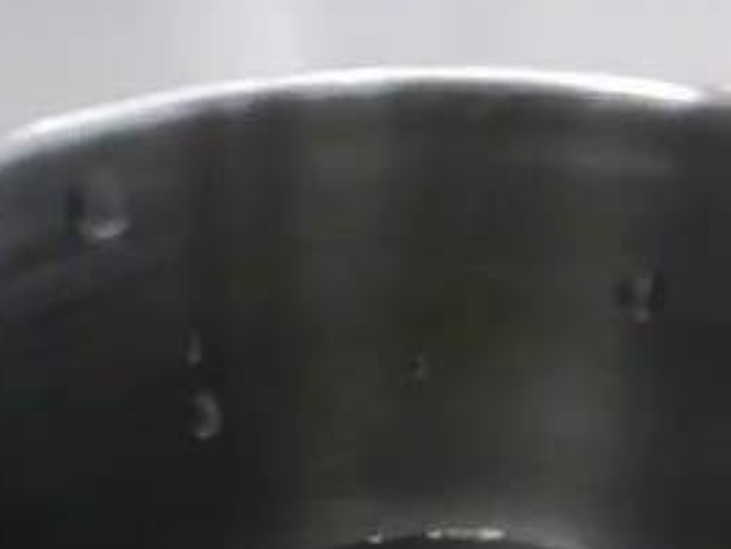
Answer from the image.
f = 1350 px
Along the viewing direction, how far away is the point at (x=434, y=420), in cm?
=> 14.1 cm
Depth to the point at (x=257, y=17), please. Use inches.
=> 17.5 in
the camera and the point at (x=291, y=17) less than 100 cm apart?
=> yes
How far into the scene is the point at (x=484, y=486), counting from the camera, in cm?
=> 14.3 cm
